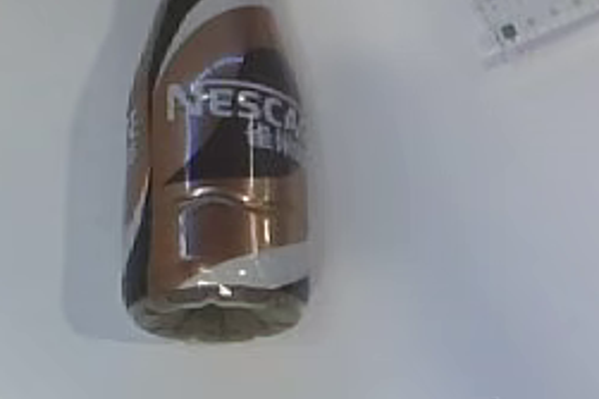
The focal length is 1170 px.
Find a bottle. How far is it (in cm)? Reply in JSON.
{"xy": [215, 271], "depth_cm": 34.4}
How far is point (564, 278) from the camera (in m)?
0.420
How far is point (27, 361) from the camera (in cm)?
38.3
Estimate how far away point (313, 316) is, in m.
0.402
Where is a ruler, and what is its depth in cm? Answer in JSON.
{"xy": [533, 8], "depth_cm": 43.8}
